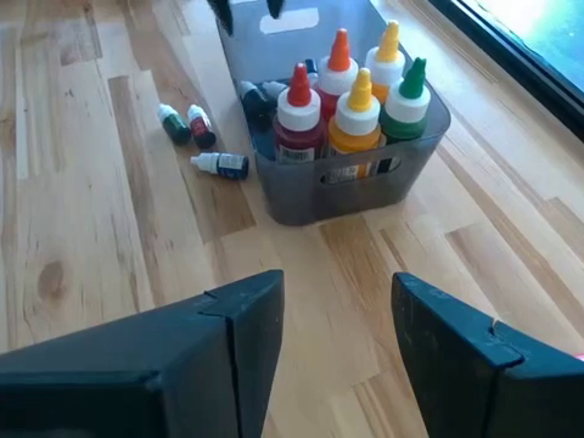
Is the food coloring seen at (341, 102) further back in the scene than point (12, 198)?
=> no
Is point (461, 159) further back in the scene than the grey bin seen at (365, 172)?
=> yes
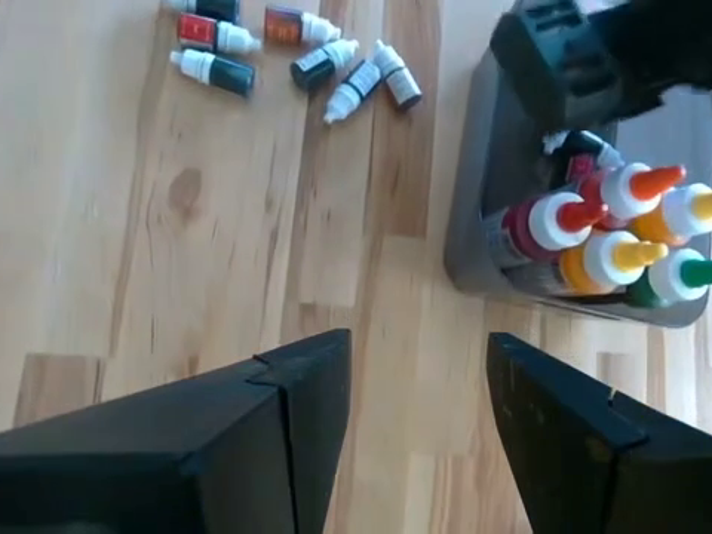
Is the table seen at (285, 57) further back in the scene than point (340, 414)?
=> yes
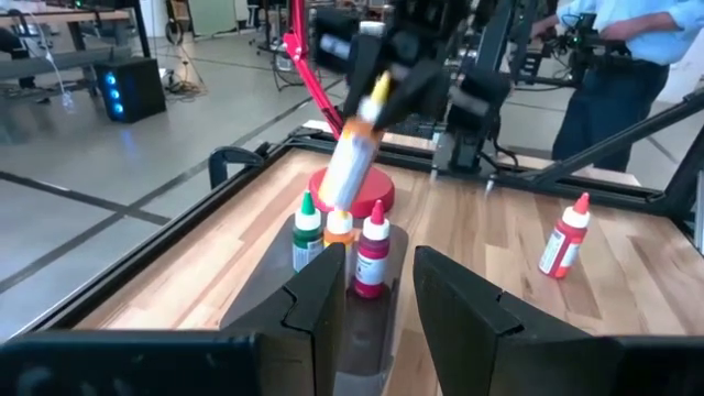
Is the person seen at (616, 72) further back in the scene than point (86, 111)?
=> no
